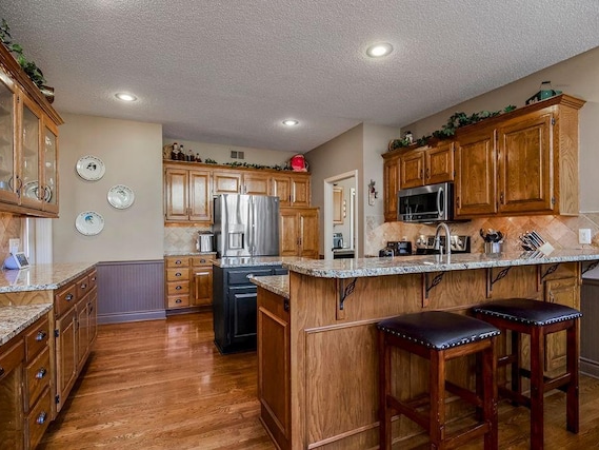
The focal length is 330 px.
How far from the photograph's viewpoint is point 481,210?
132 inches

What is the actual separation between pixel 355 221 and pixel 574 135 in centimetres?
250

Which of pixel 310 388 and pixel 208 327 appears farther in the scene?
pixel 208 327

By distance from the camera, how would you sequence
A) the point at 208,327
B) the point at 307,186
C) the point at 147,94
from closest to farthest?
1. the point at 147,94
2. the point at 208,327
3. the point at 307,186

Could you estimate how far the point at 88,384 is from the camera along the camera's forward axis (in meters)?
2.55

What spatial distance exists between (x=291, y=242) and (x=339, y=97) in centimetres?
282

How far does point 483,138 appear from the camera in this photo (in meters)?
3.32

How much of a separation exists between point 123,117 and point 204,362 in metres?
3.24

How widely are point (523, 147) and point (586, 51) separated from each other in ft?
2.79

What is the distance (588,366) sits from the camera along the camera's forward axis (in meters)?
2.79

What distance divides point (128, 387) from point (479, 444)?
243 cm

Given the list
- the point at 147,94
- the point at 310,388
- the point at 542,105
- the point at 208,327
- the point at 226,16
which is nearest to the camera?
the point at 310,388

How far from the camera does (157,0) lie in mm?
2065

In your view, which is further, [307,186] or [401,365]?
[307,186]

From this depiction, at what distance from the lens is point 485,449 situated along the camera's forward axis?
1.63 m

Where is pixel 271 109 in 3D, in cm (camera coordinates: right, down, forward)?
(-35, -141, 400)

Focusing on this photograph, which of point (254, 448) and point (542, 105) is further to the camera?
point (542, 105)

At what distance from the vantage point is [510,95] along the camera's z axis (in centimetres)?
338

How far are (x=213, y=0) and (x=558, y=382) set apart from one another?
123 inches

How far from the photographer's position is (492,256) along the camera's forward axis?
7.23 feet

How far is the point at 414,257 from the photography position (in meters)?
2.34

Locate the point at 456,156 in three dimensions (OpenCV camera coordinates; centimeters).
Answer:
(171, -75, 362)

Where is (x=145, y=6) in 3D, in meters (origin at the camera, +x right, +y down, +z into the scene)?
(-1.01, -1.43, 2.12)
